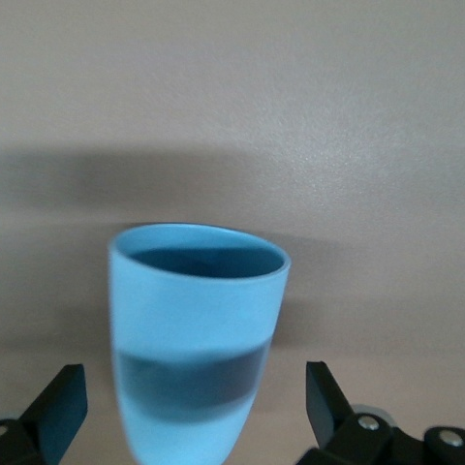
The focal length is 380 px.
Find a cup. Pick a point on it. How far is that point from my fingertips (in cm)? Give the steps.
Where the fingertips would meet: pixel (196, 370), depth ~ 16.4 cm
Cup: pixel (196, 290), depth ~ 14.1 cm
Forward = object depth - fingertip depth = 14.1 - 16.4 = -2.3 cm
Right of the fingertips ~ 0.1 cm
Down from the fingertips ~ -3.9 cm
Total distance = sqrt(forward**2 + right**2 + down**2) = sqrt((-2.3)**2 + 0.1**2 + (-3.9)**2) = 4.5 cm
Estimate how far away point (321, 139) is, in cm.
18.9
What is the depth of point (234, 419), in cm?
17.2
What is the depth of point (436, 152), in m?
0.192
